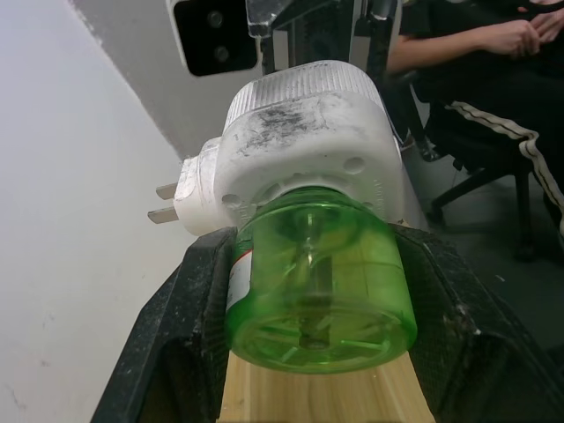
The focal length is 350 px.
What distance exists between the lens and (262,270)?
0.07 metres

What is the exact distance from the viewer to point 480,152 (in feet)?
3.12

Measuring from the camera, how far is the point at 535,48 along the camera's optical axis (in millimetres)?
812

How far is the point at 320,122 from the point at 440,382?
63 mm

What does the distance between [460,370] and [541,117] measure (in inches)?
39.53

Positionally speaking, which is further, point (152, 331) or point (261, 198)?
point (261, 198)

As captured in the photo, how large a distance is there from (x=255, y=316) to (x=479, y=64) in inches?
40.67

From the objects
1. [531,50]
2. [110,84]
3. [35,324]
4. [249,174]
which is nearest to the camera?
[249,174]

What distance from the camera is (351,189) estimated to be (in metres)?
0.09

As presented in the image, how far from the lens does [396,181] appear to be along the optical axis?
3.49 inches

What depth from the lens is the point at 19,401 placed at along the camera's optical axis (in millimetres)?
241

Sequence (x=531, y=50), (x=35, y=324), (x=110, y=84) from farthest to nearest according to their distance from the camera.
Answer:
(x=531, y=50), (x=110, y=84), (x=35, y=324)

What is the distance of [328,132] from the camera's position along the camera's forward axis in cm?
8.7

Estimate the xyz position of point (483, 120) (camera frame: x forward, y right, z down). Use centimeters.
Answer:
(89.7, 52.4, -22.8)

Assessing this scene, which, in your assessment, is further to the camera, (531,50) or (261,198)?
(531,50)

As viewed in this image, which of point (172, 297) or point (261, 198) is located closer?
point (172, 297)

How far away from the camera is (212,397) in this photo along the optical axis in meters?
0.07

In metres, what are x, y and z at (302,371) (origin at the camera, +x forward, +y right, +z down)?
(0.085, 0.005, 0.040)

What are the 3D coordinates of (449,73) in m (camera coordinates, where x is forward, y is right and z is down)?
(0.921, 0.448, -0.358)

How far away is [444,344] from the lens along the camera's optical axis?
64 mm
